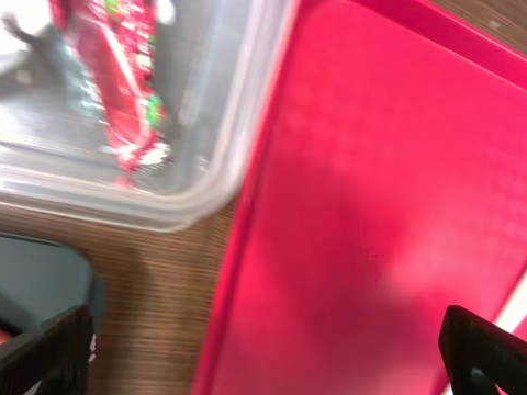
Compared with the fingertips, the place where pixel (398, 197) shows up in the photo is higher.
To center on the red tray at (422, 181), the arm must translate right.
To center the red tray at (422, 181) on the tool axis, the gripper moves 10.8 cm to the right and 2.8 cm down.
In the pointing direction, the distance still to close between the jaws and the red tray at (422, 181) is 16.1 cm.
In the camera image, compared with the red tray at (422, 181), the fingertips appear lower.
